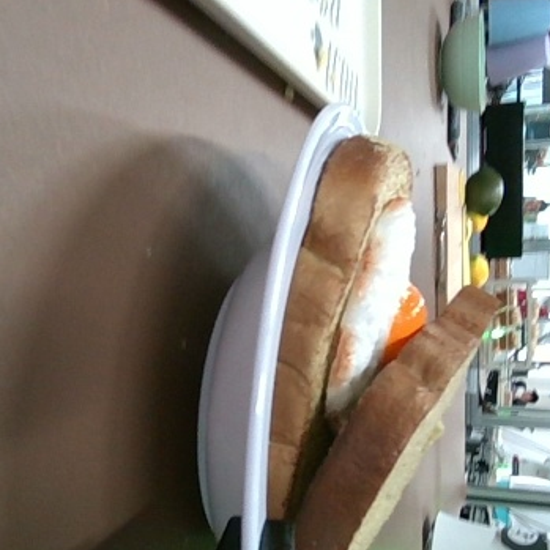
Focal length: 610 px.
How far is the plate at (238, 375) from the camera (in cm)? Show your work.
Physical size ≈ 12.0 cm
Edges: (214, 532), (315, 119)
Size in the image = √((315 - 214)² + (532 - 119)²) = 425 px
Depth = focal length × physical size / size in the image = 610 × 12.0 / 425 = 17.2 cm
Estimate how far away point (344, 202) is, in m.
0.182
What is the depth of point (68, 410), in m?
0.148
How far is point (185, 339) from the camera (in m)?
0.201
